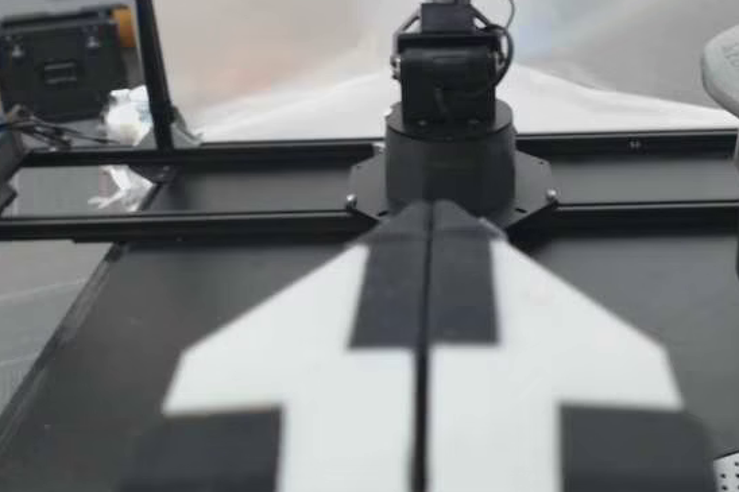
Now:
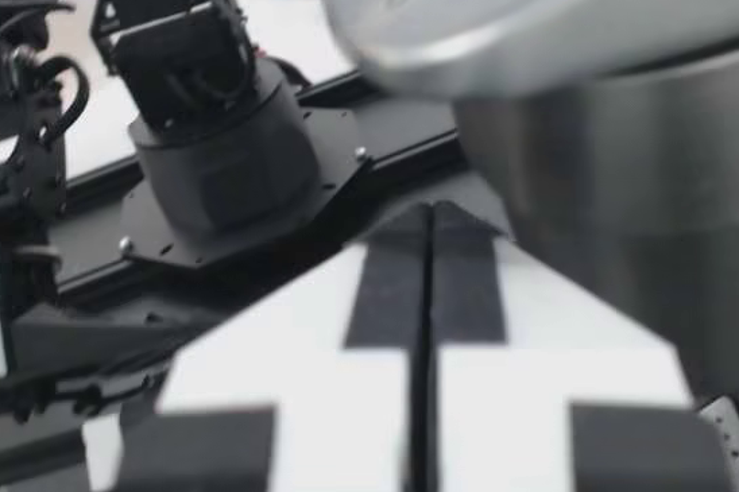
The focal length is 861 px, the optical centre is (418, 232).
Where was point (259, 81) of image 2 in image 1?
[496, 115]
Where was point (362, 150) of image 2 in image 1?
[553, 192]
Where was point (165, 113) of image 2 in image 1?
[422, 116]
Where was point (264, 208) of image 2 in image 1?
[468, 208]
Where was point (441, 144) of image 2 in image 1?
[621, 210]
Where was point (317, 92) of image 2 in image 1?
[523, 139]
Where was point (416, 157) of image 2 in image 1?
[592, 212]
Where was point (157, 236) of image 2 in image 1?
[377, 202]
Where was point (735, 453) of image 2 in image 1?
out of view
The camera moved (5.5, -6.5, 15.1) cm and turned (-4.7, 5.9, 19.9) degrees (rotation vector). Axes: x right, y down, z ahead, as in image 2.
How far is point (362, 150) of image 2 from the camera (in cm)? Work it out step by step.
In image 1: (553, 192)
Lens distortion: small
With the camera's turn undone = (553, 192) rotated by (4.7, -5.9, -19.9) degrees = (432, 94)
Parallax in x = 432 - 362 = 70 px
Pixels from centre = 432 - 418 = 14 px
Depth = (focal length * move right - pixels from centre * move ahead) / parallax = (861 * 5.5 - 14 * 15.1) / 70 = (4735.5 - 211.4) / 70 = 4524.1 / 70 = 64.6 cm
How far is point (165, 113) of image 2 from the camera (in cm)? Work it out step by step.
In image 1: (422, 116)
Lens distortion: small
With the camera's turn undone = (422, 116) rotated by (4.7, -5.9, -19.9) degrees = (281, 65)
Parallax in x = 281 - 165 = 116 px
Pixels from centre = 281 - 418 = -137 px
Depth = (focal length * move right - pixels from centre * move ahead) / parallax = (861 * 5.5 - (-137) * 15.1) / 116 = (4735.5 - (-2068.7)) / 116 = 6804.2 / 116 = 58.7 cm
